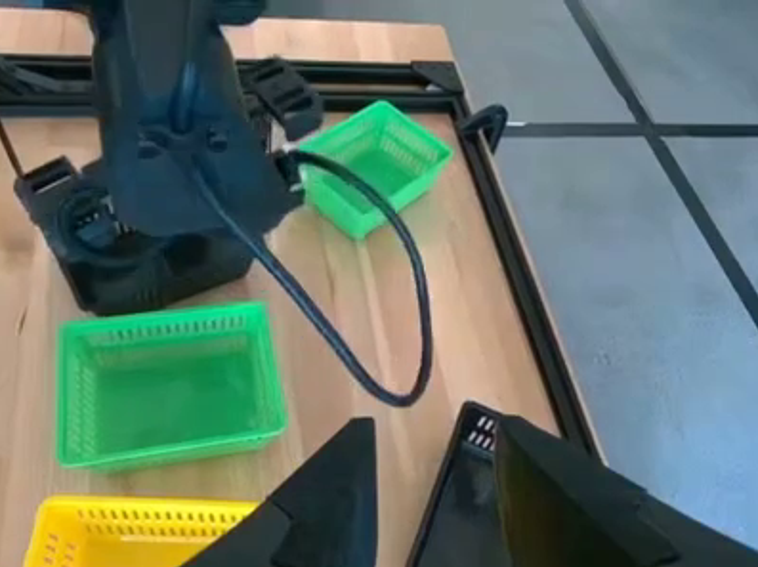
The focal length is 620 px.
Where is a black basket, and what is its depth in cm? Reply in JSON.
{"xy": [459, 562], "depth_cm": 51.3}
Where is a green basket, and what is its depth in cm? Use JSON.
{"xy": [170, 388], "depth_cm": 52.8}
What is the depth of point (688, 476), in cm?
159.8
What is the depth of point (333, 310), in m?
0.629
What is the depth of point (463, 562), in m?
0.514
